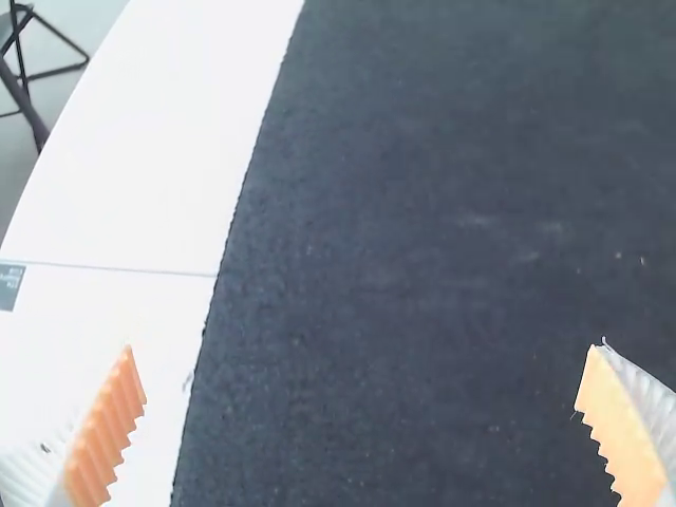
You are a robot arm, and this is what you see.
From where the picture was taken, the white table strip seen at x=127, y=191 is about 0.489 meters away.
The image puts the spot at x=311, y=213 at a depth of 0.433 meters.
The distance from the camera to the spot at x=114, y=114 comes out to 0.547 meters.
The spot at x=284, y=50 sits 0.553 meters from the camera.
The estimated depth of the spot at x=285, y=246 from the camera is 0.420 meters.
